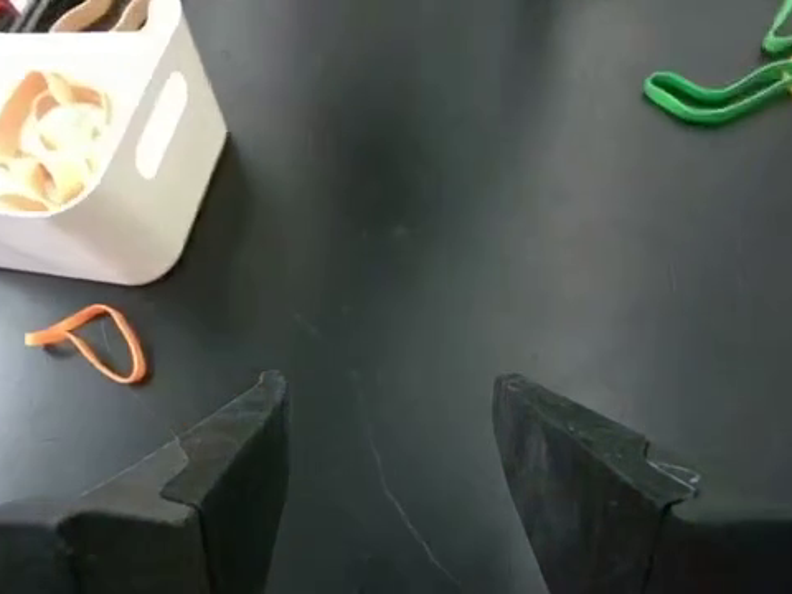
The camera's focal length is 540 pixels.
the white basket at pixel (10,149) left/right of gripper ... left
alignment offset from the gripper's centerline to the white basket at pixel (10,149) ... left 0.22 metres and up 0.03 metres
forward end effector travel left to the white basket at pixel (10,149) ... 0.25 metres
